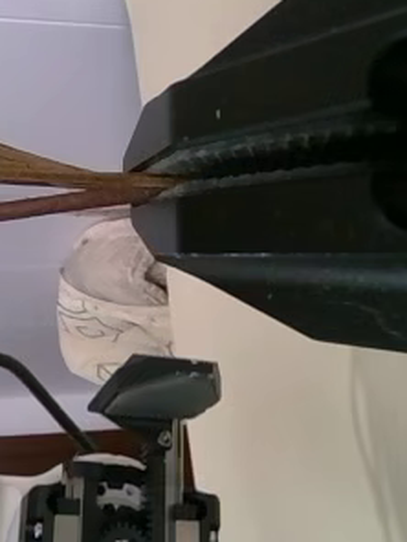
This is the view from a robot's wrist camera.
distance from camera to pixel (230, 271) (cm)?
7.2
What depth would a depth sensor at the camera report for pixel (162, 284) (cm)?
113.0
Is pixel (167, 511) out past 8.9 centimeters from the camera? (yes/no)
yes
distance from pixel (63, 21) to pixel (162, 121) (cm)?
89.8
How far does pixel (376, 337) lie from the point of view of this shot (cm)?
6.4
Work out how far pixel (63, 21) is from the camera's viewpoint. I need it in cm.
90.5
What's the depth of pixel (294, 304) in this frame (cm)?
6.8
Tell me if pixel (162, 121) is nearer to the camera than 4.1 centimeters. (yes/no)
no
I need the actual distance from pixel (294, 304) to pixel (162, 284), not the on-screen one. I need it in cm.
106.5
